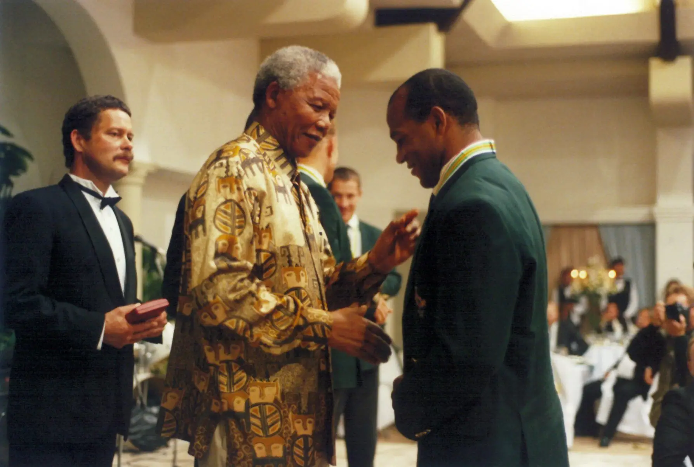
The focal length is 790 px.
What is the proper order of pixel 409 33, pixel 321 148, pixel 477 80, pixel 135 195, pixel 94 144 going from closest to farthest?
pixel 94 144 < pixel 321 148 < pixel 135 195 < pixel 409 33 < pixel 477 80

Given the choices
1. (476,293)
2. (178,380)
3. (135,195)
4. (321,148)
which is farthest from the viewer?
(135,195)

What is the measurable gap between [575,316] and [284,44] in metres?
4.37

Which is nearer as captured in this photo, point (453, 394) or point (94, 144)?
point (453, 394)

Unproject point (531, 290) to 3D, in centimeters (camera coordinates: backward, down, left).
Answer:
(-159, 11, -37)

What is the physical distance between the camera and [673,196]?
377 inches

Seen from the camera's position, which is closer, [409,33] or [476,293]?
[476,293]

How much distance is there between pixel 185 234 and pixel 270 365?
1.12 feet

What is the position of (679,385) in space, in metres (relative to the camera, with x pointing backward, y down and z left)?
(-4.23, 0.82, -1.79)

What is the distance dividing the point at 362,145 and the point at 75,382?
737cm

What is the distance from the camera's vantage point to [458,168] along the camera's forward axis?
1.66 m

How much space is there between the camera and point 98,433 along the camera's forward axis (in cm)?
205

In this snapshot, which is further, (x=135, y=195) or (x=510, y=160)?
(x=510, y=160)

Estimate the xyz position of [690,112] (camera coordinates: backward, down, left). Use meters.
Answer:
(-8.95, -1.38, -3.91)

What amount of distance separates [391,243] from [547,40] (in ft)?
22.6

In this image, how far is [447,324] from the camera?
151cm

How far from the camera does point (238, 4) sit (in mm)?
5574

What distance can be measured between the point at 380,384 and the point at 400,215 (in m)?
3.00

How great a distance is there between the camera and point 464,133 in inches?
66.7

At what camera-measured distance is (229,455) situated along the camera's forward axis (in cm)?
169

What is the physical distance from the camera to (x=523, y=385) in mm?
1574

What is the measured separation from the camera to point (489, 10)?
7996 mm

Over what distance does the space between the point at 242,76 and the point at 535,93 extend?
4265 mm
